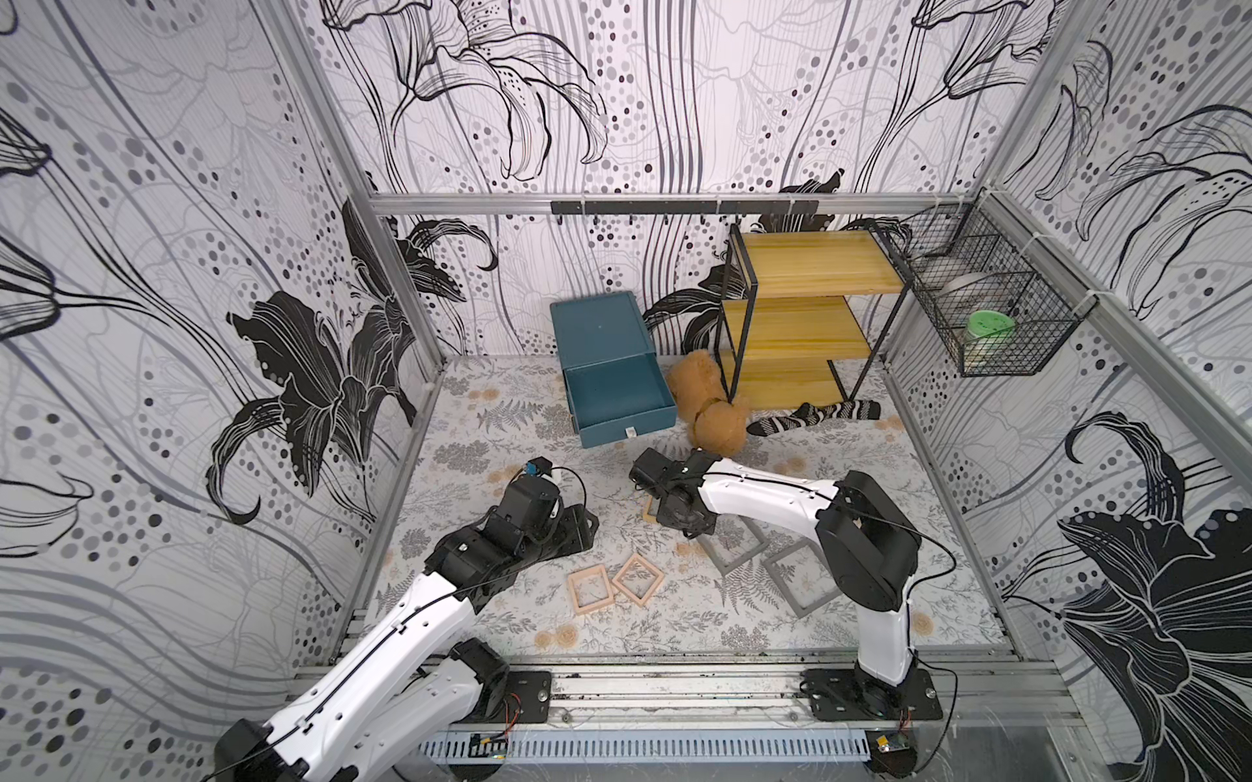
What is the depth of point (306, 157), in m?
0.783
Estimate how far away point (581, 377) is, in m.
0.982
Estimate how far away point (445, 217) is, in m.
0.978
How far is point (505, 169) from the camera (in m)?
0.905
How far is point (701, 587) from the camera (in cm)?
86.8
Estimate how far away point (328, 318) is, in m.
0.845
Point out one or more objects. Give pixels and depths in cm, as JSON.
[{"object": "yellow wooden shelf rack", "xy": [863, 268], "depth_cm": 94.3}, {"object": "black wire basket", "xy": [1003, 302], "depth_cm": 90.6}, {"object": "green lidded cup", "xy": [988, 334], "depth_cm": 73.2}, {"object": "striped sock", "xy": [807, 414], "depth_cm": 110.1}]
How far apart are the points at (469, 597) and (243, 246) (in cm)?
58.4
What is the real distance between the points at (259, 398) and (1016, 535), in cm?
126.6
